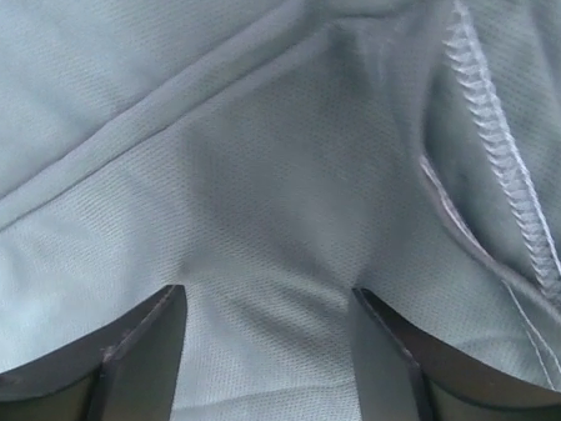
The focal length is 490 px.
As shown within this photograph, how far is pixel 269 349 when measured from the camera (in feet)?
0.557

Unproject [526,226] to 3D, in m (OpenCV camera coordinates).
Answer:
(0.065, 0.004, 0.130)

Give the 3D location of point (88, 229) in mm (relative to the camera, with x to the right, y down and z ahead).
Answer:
(-66, 6, 167)

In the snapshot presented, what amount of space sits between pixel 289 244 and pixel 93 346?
72 mm

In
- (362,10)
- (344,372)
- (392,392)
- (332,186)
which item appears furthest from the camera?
(344,372)

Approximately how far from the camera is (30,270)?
0.598 ft

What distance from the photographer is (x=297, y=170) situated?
0.458ft

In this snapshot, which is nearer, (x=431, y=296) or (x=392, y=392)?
(x=392, y=392)

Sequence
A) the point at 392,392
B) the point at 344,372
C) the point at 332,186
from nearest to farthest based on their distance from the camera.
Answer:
the point at 392,392 → the point at 332,186 → the point at 344,372

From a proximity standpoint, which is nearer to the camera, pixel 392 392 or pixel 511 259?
pixel 392 392

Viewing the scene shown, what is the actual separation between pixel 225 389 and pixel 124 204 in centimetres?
8.0

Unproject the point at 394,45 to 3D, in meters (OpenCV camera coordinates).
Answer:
(0.027, -0.040, 0.120)

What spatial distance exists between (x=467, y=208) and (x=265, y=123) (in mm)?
59

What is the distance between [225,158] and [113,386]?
7.8 centimetres

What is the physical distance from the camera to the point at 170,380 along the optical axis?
12.7cm

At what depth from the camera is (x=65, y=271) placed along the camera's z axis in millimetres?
178

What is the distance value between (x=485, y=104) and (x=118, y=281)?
0.131 metres

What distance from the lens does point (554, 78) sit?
4.50 inches

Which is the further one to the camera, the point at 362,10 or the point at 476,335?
the point at 476,335

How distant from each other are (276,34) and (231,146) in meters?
0.033

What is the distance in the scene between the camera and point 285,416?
182 mm

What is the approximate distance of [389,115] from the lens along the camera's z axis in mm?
127

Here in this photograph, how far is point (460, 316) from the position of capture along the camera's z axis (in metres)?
0.147
